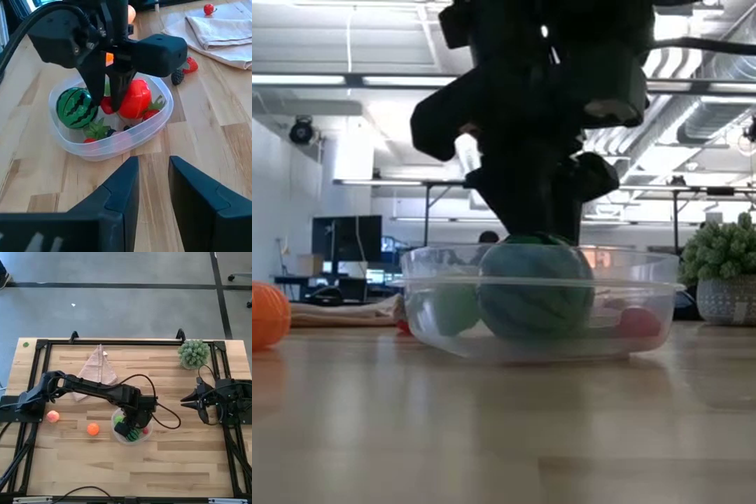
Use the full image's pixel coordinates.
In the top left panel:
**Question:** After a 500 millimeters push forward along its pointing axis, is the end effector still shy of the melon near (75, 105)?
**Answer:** No

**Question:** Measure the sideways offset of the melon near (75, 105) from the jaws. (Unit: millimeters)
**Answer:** 92 millimeters to the left or so.

